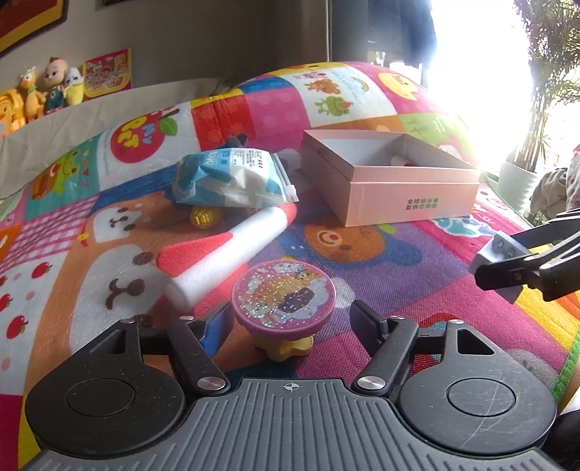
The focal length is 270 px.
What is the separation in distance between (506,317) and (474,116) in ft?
7.96

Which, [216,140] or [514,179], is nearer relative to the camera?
[216,140]

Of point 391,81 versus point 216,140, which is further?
point 391,81

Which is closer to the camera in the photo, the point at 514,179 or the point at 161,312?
the point at 161,312

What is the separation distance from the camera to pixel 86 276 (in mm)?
202

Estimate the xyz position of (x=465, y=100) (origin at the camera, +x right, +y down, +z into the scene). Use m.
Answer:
(1.541, -1.230, 1.806)

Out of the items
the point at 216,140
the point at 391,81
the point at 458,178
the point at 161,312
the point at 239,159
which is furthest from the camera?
the point at 391,81

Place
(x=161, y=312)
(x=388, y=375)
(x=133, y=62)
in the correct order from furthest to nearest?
(x=133, y=62)
(x=161, y=312)
(x=388, y=375)

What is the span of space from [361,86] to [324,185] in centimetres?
32.2

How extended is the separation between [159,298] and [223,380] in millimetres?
150

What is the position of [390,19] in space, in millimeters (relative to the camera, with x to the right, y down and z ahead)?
(592, -1309, 1130)

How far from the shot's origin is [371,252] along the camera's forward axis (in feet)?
0.80

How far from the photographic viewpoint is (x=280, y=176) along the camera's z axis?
0.26 meters

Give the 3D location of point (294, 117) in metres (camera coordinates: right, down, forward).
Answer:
(0.006, -0.213, 0.445)

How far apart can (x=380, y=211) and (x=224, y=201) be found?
0.16m

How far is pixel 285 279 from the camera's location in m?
0.13

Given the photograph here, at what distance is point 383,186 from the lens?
26.3cm

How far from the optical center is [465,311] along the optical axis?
175mm

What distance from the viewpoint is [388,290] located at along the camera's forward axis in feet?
0.66

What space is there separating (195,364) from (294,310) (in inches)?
2.28

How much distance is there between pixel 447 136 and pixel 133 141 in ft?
2.10

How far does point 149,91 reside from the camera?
82.4cm

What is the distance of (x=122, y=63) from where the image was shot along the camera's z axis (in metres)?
0.84
